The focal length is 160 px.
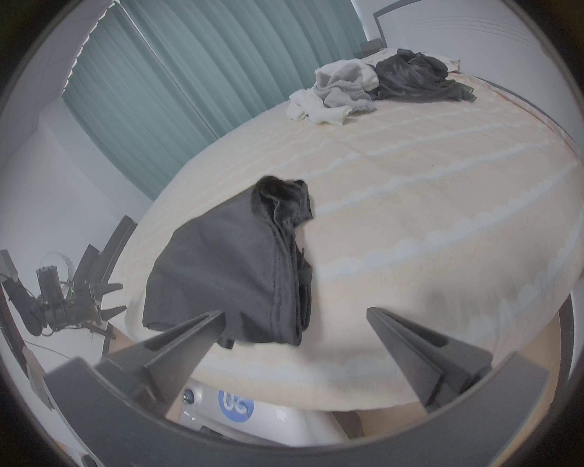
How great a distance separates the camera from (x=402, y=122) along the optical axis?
21.2cm

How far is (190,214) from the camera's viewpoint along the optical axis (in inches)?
14.26

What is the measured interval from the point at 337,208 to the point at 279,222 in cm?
6.4

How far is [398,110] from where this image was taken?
0.244 metres

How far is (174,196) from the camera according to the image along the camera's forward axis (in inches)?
23.88

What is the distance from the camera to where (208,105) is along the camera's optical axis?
1147mm

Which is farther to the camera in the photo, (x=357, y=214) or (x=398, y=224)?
(x=357, y=214)

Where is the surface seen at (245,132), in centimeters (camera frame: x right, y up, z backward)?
(-24.7, 54.3, -73.3)

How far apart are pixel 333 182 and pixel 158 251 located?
45.1 cm

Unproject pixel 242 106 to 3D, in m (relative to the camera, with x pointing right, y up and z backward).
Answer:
(-0.462, 1.205, -1.203)

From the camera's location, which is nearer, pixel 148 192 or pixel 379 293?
pixel 379 293

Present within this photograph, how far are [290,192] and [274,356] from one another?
0.546 ft

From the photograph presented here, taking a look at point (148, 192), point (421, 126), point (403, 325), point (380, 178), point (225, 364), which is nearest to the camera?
point (403, 325)

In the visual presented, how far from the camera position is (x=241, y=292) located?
0.137 meters

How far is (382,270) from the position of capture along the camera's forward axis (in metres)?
0.110

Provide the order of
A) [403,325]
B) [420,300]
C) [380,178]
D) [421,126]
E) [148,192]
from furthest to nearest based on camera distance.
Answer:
1. [148,192]
2. [421,126]
3. [380,178]
4. [420,300]
5. [403,325]

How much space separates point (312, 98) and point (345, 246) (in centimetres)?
42.8

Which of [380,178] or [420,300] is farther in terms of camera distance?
[380,178]

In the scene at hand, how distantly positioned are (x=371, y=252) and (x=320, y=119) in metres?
0.342

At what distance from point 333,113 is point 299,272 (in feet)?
1.083

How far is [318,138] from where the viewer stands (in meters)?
0.286

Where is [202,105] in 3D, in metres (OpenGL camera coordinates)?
(-0.863, 1.248, -1.138)

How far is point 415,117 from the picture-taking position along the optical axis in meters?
0.205
